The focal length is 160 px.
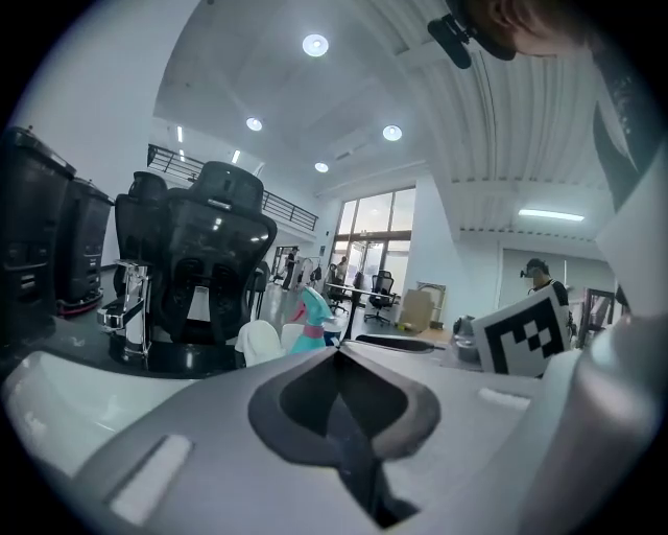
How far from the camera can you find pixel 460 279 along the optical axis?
3.186 m

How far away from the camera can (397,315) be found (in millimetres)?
3788

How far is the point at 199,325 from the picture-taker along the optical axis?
544 millimetres

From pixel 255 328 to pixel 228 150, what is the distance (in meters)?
7.118

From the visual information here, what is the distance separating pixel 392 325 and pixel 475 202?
10.359 feet

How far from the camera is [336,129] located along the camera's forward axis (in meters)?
3.810

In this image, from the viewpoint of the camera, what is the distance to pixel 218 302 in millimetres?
629

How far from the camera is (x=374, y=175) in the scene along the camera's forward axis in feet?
15.225

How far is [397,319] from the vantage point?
12.327 feet

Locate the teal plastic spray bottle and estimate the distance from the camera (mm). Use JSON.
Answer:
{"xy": [312, 318], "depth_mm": 229}

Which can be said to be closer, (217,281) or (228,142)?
(217,281)

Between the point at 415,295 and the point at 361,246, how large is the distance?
2.685 m

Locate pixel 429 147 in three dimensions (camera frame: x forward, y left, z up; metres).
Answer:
(1.307, -1.006, 1.286)

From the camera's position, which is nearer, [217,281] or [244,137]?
[217,281]

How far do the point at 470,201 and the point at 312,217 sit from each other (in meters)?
5.935

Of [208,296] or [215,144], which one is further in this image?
[215,144]

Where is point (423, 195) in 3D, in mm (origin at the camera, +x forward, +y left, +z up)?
(4111, -2595, 2123)

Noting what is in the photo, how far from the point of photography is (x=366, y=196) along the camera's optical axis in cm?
596.0
